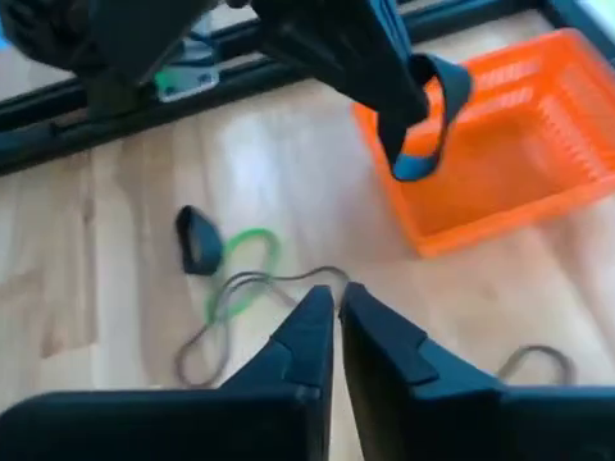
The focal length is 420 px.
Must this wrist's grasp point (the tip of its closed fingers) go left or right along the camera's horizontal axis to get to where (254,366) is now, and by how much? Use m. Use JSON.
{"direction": "left", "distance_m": 0.017}

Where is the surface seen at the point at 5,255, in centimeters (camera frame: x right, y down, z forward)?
(-24.6, 2.0, 33.3)

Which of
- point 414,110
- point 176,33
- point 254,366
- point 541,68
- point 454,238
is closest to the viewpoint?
point 254,366

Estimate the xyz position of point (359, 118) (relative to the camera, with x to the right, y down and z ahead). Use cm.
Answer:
(3.3, -7.1, 26.3)

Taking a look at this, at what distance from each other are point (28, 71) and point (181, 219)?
0.956ft

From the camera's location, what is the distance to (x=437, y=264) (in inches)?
10.75

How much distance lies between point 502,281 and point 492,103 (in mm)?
130

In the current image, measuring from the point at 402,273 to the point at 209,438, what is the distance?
9.88 inches

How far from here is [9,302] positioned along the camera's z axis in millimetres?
312

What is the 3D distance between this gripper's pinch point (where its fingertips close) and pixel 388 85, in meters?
0.096

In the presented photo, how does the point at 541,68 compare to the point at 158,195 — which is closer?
the point at 541,68

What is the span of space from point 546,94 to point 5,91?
50.0cm

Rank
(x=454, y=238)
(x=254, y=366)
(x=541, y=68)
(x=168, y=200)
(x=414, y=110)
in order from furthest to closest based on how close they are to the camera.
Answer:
(x=168, y=200), (x=541, y=68), (x=454, y=238), (x=414, y=110), (x=254, y=366)

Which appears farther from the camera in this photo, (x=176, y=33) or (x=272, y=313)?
(x=272, y=313)

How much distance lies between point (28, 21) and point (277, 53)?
20.4 cm

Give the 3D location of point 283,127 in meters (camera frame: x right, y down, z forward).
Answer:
(-0.020, -0.085, 0.344)

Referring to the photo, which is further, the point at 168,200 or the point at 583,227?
the point at 168,200

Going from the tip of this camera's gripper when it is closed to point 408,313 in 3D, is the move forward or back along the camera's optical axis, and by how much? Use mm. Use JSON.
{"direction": "forward", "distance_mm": 154}

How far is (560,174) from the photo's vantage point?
0.931 feet

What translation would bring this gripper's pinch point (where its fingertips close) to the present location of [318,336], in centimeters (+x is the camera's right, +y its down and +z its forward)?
(-0.7, 0.0, -3.6)

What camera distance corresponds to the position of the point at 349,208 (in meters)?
0.302

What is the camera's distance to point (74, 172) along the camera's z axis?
36.0 centimetres

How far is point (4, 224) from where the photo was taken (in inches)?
13.66

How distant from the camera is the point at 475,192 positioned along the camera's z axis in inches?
11.35

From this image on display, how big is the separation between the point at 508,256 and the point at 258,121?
21.9 cm

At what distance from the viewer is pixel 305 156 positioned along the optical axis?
12.90 inches

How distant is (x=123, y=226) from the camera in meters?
0.327
